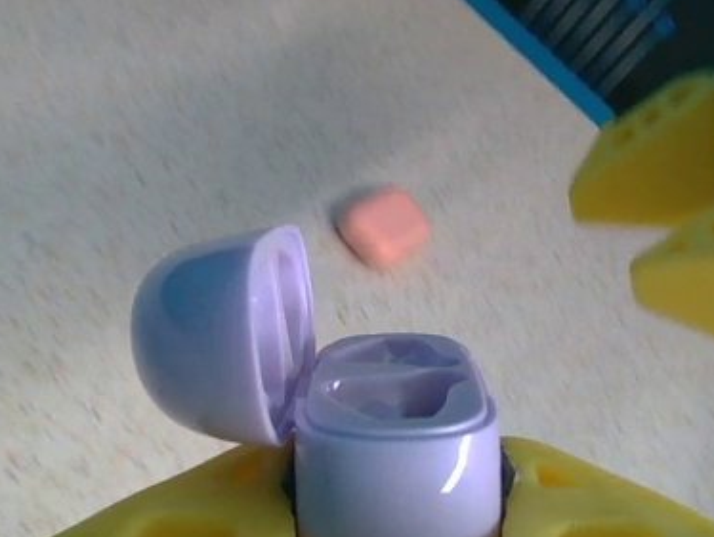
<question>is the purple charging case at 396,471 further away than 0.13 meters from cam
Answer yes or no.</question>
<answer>No</answer>
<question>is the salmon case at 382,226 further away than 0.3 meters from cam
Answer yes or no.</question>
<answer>Yes</answer>
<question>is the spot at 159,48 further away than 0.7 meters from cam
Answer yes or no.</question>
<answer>No</answer>
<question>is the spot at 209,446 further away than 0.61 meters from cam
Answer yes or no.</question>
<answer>No</answer>
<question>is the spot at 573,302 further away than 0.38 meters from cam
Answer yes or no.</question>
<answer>Yes</answer>
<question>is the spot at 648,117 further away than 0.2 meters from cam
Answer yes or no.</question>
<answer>Yes</answer>
